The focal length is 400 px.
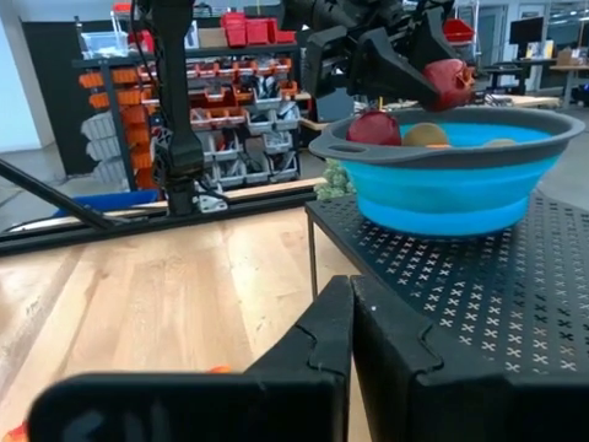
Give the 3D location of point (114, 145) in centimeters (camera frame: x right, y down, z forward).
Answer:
(-118.2, -49.7, 264.9)

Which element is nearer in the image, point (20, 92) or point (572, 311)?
point (572, 311)

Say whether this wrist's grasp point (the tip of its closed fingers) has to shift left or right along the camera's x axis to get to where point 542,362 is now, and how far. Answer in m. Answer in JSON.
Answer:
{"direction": "right", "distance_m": 0.104}

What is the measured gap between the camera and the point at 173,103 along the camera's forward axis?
663 mm

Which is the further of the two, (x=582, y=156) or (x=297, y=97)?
(x=582, y=156)

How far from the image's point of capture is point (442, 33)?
1.211 feet

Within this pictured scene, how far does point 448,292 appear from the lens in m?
0.24

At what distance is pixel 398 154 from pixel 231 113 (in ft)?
7.28

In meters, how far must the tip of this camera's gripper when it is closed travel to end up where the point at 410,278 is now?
0.17

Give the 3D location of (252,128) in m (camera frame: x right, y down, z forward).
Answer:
(-0.245, -0.540, 2.330)

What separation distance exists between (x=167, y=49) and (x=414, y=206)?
0.51 meters

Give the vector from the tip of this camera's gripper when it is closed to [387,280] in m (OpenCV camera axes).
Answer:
(0.048, 0.021, 0.155)

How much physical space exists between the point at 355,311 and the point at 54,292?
23.67 inches

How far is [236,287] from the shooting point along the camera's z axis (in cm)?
53.7

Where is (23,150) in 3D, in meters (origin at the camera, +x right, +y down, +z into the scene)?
(-2.953, -0.770, 4.407)

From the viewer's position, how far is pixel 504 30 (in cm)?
474.5

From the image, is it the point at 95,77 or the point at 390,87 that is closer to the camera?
the point at 390,87

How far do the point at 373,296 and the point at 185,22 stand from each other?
2.135 ft

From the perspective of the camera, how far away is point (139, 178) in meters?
2.71

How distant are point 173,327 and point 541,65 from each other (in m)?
5.81

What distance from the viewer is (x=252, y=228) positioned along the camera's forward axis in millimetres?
723

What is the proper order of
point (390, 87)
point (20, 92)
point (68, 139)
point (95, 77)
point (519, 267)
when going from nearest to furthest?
point (519, 267) < point (390, 87) < point (95, 77) < point (68, 139) < point (20, 92)

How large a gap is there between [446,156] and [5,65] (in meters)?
5.11

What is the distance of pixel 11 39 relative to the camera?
403.5 centimetres

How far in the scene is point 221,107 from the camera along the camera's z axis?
2.34 metres

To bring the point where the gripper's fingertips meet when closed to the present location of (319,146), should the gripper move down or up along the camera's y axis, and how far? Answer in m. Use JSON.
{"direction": "up", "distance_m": 0.073}

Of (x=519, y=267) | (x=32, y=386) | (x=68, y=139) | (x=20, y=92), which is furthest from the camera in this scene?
(x=20, y=92)
